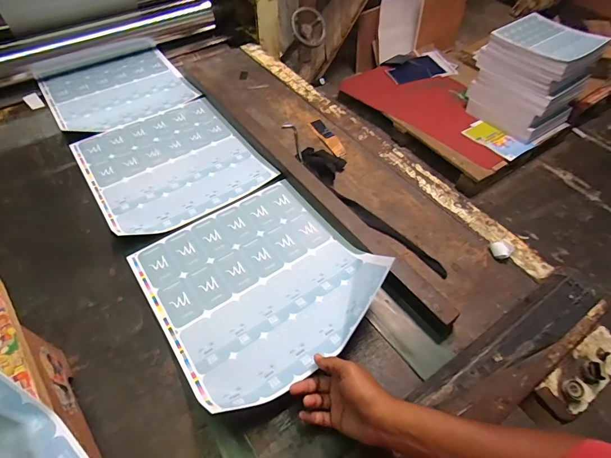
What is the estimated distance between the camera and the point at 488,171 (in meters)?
1.85

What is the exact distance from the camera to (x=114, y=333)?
61.8 centimetres

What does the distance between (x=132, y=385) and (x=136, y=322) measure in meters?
0.11

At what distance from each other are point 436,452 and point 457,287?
1.047 feet

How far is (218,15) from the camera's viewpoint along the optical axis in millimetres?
1300

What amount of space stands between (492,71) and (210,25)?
1510 millimetres

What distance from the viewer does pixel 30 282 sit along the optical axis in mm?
673

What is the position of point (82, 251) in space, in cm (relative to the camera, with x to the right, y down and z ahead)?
(-42.8, 4.4, 71.2)

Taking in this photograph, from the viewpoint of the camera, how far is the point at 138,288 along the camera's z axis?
0.66 meters

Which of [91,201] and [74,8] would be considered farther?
[74,8]

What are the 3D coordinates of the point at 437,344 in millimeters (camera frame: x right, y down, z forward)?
(213, 187, 598)

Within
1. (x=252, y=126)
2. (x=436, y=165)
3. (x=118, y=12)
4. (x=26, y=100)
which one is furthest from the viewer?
(x=436, y=165)

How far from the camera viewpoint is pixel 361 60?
2.65m

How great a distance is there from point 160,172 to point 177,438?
1.846ft

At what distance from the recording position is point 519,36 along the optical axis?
6.785 feet

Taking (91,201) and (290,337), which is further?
(91,201)

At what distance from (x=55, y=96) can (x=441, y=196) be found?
1063 millimetres

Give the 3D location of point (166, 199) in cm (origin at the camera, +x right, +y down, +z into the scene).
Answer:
(-29.9, -6.3, 79.6)

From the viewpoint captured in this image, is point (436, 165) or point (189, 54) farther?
point (436, 165)

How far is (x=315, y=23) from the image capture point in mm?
1234

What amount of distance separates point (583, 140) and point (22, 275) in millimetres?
2751

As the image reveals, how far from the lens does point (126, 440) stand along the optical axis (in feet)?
1.67

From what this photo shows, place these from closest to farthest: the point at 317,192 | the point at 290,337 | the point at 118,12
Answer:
the point at 290,337 → the point at 317,192 → the point at 118,12
